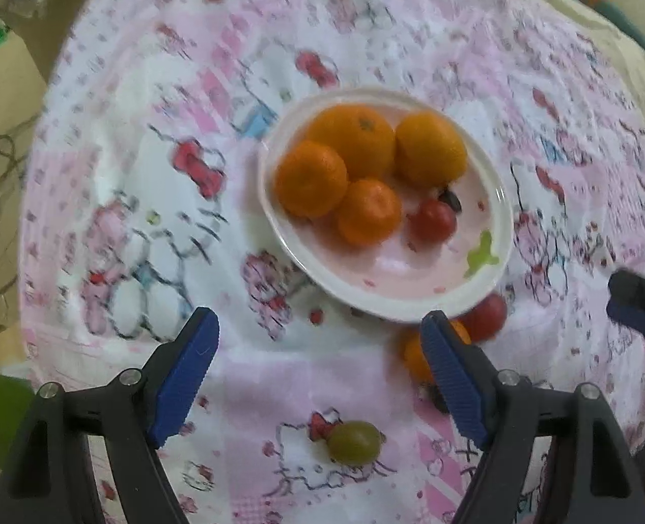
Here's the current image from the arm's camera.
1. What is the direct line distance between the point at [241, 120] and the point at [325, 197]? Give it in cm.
Approximately 10.1 cm.
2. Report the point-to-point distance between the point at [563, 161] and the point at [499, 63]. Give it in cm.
Approximately 16.6 cm.
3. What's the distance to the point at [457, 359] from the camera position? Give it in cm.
Approximately 8.2 cm.
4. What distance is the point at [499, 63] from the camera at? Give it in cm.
Approximately 32.0 cm.
